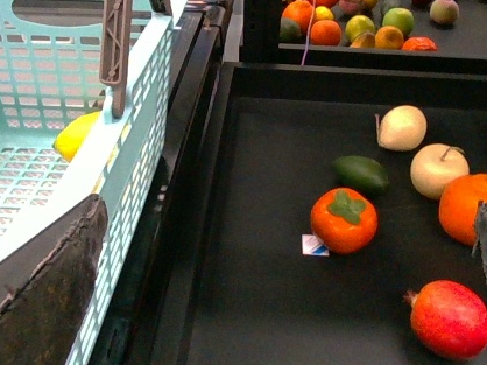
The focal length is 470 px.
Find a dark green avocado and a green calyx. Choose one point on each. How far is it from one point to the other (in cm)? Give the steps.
Dark green avocado: pixel (360, 172), depth ≈ 69.4 cm
Green calyx: pixel (345, 206), depth ≈ 60.2 cm
Difference across the image ≈ 5.4 cm
Depth difference = 69.4 - 60.2 = 9.2 cm
Straight-line distance = √(difference across the image² + depth difference²) = √(5.4² + 9.2²) = 10.7 cm
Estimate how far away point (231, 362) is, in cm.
48.4
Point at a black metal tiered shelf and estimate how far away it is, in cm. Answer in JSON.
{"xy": [261, 299], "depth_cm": 55.0}
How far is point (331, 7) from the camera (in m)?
1.384
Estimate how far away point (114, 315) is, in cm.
36.8
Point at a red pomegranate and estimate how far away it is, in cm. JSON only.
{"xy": [450, 318], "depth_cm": 46.7}
